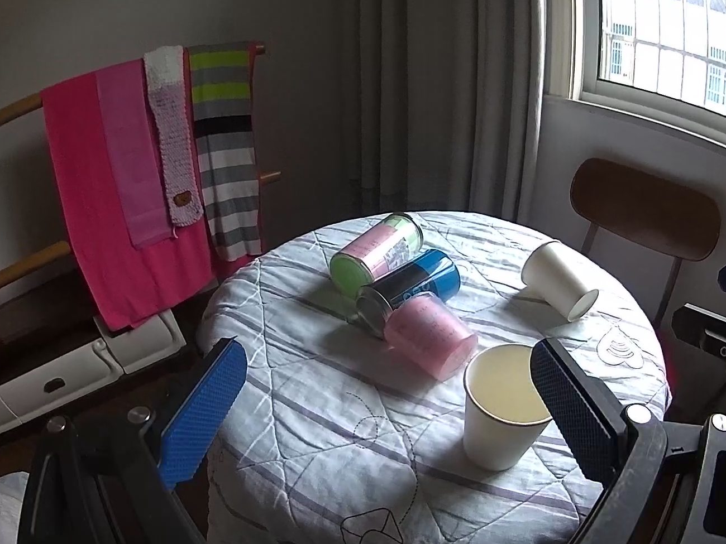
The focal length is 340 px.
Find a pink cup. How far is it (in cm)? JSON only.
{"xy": [423, 328], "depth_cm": 29.7}
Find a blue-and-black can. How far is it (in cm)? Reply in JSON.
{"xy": [432, 270], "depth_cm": 36.9}
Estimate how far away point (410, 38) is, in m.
1.036
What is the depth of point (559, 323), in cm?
36.0
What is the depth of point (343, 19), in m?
1.285
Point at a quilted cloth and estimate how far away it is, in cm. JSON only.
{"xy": [339, 465], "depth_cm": 22.2}
